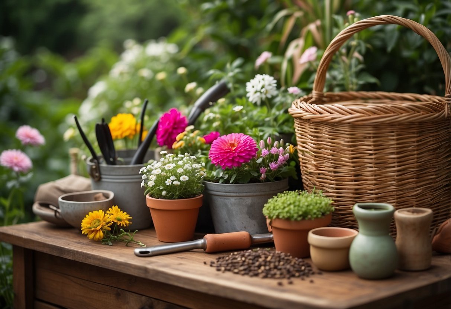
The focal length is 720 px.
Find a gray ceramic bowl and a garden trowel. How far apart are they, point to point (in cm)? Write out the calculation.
Gray ceramic bowl: at (83, 205), depth: about 145.3 cm
Garden trowel: at (207, 243), depth: about 135.1 cm
Difference in the image plane: about 26.1 cm
Depth difference = 145.3 - 135.1 = 10.2 cm
Straight-line distance = sqrt(difference in the image plane^2 + depth difference^2) = sqrt(26.1^2 + 10.2^2) = 28.0 cm
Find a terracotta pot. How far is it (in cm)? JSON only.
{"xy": [295, 234], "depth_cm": 130.2}
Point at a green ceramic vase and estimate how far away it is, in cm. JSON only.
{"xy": [373, 241], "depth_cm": 119.6}
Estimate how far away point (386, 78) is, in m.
1.793
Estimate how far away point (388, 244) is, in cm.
119.7
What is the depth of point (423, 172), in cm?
133.0
